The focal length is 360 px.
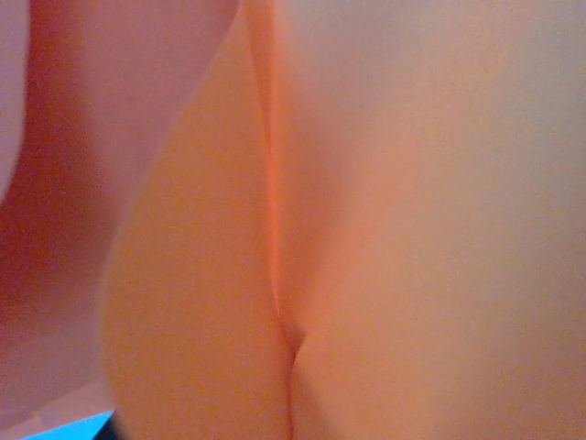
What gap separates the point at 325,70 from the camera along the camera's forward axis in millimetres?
108

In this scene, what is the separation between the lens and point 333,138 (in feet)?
0.346

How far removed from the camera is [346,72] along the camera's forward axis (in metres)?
0.107

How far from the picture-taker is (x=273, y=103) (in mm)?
112

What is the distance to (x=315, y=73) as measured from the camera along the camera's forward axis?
109mm

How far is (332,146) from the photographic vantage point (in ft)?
0.345

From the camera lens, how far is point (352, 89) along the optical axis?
106mm

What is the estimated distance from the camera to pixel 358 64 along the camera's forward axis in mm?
106
